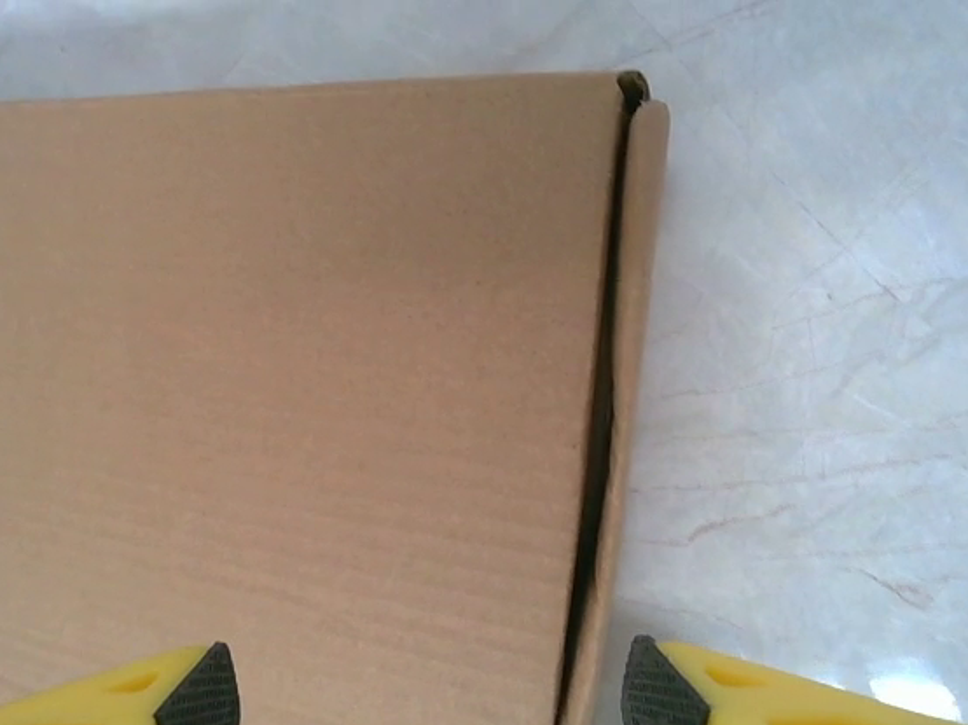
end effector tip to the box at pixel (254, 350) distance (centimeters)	11.0
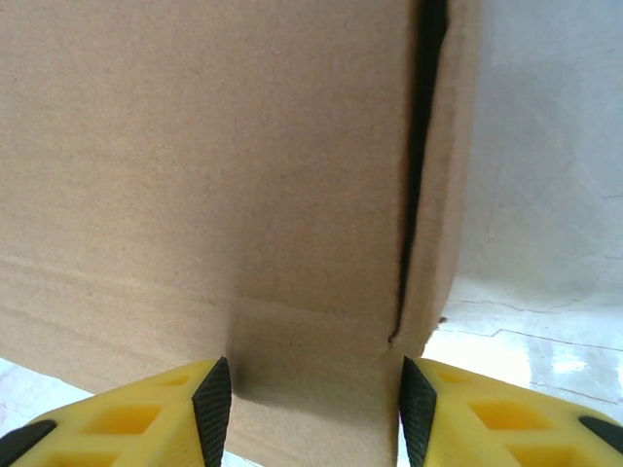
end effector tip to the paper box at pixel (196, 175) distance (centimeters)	5.5
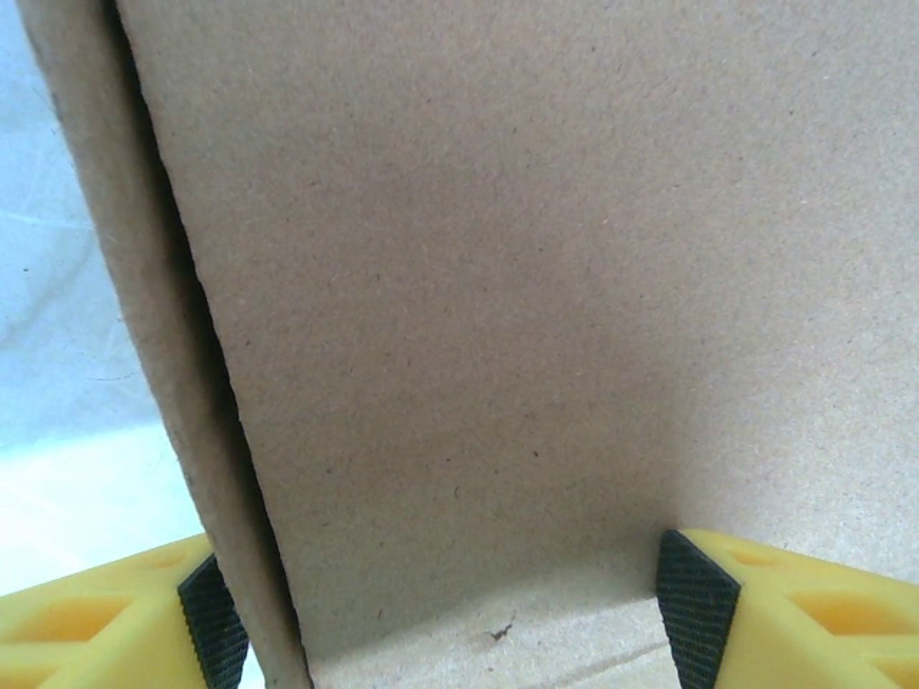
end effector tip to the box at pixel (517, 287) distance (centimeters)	4.7
